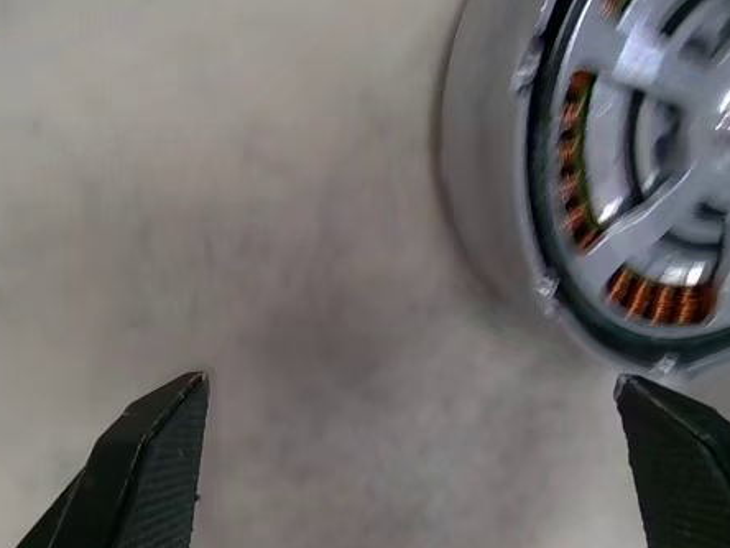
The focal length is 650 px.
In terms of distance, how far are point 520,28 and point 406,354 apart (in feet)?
0.20

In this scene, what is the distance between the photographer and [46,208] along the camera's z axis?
0.302 feet

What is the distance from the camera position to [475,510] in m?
0.14

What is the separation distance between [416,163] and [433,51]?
19mm

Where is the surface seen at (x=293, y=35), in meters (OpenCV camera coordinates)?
(-0.011, -0.037, 0.101)

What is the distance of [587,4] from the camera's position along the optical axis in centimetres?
9.9

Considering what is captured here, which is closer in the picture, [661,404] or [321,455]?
[661,404]

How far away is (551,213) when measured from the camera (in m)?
0.11

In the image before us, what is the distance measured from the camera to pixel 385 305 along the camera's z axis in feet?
0.40

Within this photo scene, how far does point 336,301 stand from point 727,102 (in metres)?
0.07

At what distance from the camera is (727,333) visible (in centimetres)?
13.1

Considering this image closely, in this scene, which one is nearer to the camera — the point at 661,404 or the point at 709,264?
the point at 661,404

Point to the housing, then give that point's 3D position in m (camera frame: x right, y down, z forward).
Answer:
(489, 153), at (0.020, -0.019, 0.106)

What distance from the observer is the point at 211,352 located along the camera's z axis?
10.8cm

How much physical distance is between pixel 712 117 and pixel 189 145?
3.35 inches

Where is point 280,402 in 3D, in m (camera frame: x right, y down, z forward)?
(-0.015, 0.023, 0.116)

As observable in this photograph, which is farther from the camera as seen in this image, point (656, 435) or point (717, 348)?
point (717, 348)

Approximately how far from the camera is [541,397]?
0.14 m
